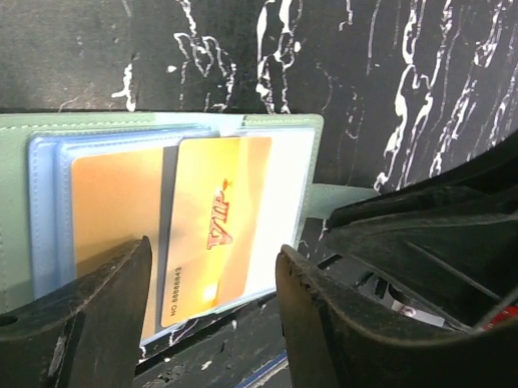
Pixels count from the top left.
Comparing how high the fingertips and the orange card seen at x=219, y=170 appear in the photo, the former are lower.
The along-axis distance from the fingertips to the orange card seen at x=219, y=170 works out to 3.7 cm.
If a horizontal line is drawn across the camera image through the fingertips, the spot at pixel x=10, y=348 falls below it.
